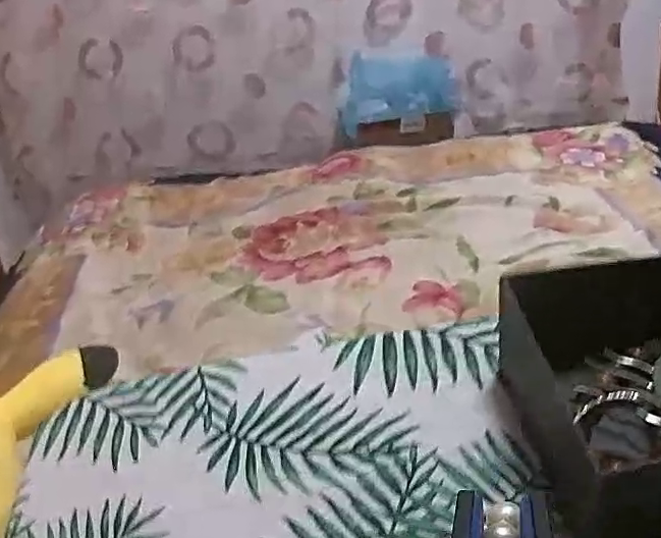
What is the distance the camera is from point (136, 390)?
35.7cm

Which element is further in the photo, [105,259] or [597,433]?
[105,259]

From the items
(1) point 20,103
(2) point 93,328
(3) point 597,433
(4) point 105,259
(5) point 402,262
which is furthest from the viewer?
(1) point 20,103

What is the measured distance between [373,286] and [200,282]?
31.0 cm

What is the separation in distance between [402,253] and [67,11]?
5.033 feet

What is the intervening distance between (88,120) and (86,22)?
33.3cm

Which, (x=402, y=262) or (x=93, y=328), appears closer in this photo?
(x=93, y=328)

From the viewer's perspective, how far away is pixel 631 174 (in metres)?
1.24

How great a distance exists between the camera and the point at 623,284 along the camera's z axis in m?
0.29

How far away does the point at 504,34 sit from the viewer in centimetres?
197.2

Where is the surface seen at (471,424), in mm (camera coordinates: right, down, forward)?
(67, 75, 289)

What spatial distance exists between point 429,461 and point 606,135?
1351 mm

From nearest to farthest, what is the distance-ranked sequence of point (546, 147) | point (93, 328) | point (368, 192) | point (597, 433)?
point (597, 433), point (93, 328), point (368, 192), point (546, 147)

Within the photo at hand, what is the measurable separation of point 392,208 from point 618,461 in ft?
3.23

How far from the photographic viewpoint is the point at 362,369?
338 mm

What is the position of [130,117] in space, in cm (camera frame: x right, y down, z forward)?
(-69.6, -51.5, 202.3)

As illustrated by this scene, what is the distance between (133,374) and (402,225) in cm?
55.1

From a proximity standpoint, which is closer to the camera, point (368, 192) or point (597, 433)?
point (597, 433)

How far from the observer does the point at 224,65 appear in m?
1.98

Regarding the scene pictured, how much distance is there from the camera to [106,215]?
131.0 cm

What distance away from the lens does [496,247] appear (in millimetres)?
1033

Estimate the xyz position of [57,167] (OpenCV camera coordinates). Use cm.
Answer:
(-98.8, -37.6, 207.2)

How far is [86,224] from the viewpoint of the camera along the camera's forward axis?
1284mm
